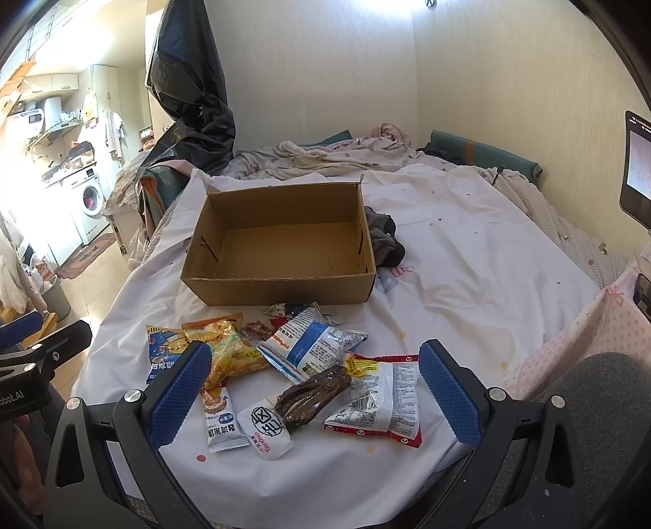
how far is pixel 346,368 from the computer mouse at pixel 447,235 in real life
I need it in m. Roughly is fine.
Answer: No computer mouse in view
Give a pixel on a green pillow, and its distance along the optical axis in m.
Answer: 484,155, 1.00m
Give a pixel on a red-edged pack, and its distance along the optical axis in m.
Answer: 383,398, 0.22m
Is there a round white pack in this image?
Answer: Yes
